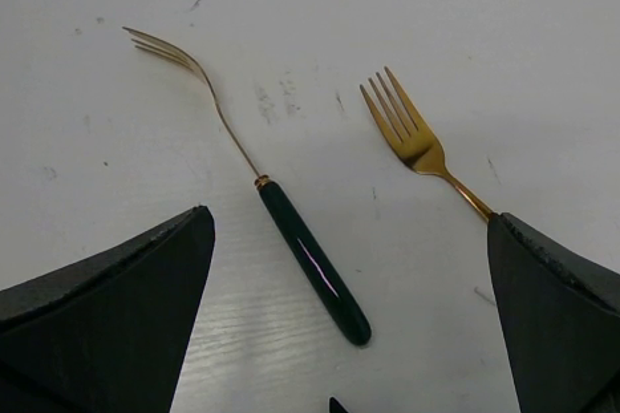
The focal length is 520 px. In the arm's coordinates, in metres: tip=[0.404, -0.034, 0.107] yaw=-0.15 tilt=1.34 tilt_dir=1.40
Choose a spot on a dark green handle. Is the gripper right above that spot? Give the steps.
Dark green handle: at (313, 260)
Where the gripper would land: (335, 288)
Gap right in the image ≈ -0.010 m
Gap up in the image ≈ 0.012 m
Image right, in the arm's axes = (cos(yaw), sin(yaw)) = (cos(-0.15), sin(-0.15)) = (0.989, -0.149)
Image up, in the arm's axes = (-sin(yaw), cos(yaw)) = (0.149, 0.989)
Move = gap right * image right + gap up * image up = -0.010 * (0.989, -0.149) + 0.012 * (0.149, 0.989) = (-0.008, 0.013) m
Target = tip + move = (0.404, -0.034) + (-0.008, 0.013) = (0.396, -0.021) m
Distance to move = sqrt((-0.008)^2 + 0.013^2) = 0.015 m
Lined up (within 0.02 m)? 0.015 < 0.02, so yes
